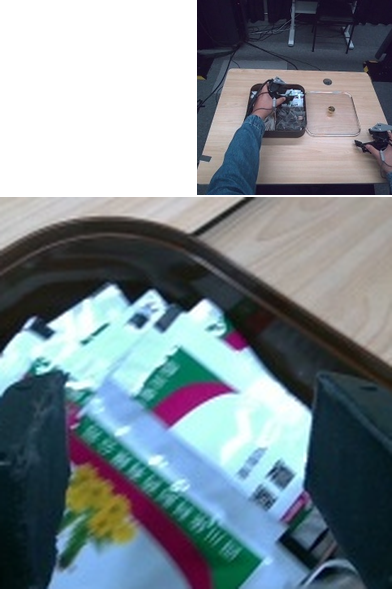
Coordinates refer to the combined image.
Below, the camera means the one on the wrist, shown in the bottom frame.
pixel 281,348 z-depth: 0.177 metres
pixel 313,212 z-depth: 0.300 metres
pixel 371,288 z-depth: 0.271 metres
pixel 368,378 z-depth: 0.160 metres
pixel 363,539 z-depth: 0.089 metres
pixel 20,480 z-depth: 0.074 metres
